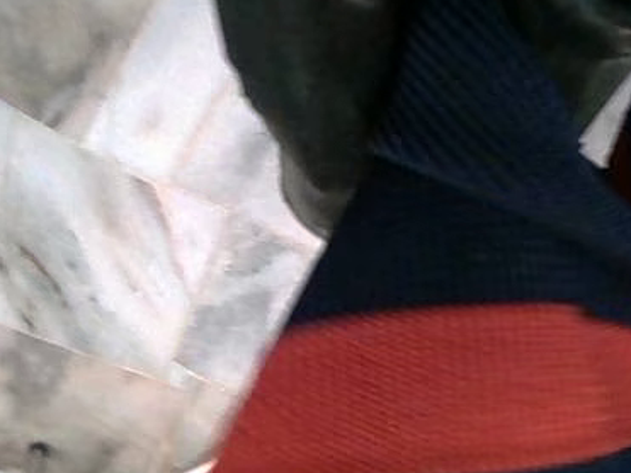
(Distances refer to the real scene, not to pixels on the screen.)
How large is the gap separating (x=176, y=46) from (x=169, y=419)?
54.0 cm

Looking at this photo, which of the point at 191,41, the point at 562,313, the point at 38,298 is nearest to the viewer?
the point at 562,313

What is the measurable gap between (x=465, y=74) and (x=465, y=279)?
0.055 ft

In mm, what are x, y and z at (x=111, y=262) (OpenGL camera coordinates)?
(-282, -38, -969)

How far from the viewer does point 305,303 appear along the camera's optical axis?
0.198 feet

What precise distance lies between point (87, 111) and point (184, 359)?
361 mm

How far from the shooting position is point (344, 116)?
0.066 meters

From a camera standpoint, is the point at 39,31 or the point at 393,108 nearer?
the point at 393,108

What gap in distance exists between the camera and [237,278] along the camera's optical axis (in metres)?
0.925

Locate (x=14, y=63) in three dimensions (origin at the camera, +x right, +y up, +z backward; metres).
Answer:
(-0.381, 0.218, -0.914)

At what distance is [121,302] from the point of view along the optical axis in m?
0.986

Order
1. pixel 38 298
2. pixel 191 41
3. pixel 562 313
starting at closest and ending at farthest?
pixel 562 313
pixel 191 41
pixel 38 298

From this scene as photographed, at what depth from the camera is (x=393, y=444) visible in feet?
0.194

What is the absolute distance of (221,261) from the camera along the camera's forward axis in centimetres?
92.2

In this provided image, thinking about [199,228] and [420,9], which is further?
[199,228]

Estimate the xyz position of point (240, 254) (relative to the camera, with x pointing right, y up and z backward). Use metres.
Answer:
(-0.098, -0.024, -0.912)

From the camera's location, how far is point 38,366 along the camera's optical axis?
1.065m

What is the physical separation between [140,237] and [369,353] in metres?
0.918

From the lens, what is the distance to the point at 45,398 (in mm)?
1083

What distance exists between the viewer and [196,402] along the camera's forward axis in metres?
1.011

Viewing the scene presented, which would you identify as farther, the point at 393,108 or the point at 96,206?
the point at 96,206
